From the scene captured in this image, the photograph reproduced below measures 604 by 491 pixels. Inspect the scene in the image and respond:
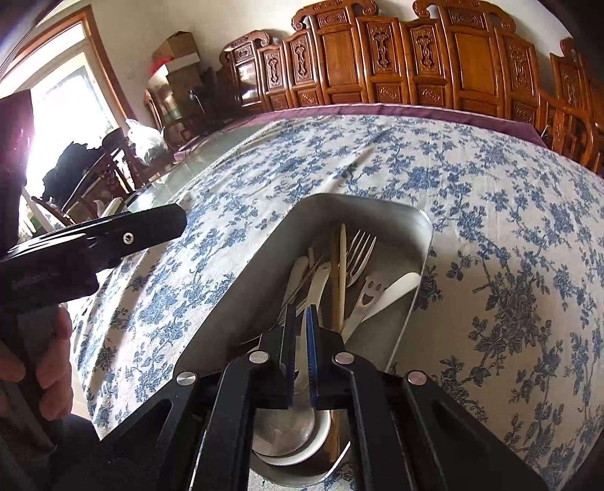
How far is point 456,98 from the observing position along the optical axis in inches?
27.62

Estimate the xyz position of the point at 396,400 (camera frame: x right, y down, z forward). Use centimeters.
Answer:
(3.3, 5.0, 6.4)

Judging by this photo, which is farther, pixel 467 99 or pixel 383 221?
pixel 467 99

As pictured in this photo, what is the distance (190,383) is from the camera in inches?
2.48

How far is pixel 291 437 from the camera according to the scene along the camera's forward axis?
4.49 inches

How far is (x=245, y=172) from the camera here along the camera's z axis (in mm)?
432

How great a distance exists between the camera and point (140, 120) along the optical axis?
1392mm

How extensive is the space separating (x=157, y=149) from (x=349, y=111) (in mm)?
1381

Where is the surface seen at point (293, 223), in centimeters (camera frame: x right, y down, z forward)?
(-0.7, -2.9, 21.0)

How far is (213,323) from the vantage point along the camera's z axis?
15.6cm

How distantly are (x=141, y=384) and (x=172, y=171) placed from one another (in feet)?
2.22

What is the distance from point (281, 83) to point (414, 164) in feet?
4.30

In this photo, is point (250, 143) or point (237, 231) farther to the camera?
point (250, 143)

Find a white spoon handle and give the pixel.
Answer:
[304, 332]

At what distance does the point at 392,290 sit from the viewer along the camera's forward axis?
0.17 m

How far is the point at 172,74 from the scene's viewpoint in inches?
45.57

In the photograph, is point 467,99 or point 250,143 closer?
point 250,143

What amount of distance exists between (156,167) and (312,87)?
1220 mm
